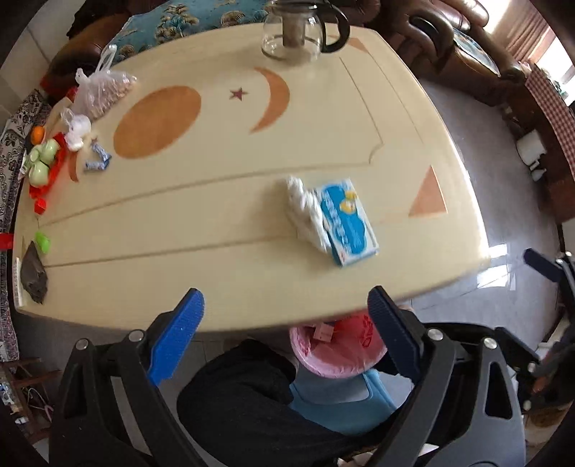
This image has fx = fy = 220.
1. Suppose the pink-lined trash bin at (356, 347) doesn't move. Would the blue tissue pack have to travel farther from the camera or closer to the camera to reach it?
farther
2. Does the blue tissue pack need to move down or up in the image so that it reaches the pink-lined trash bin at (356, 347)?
down
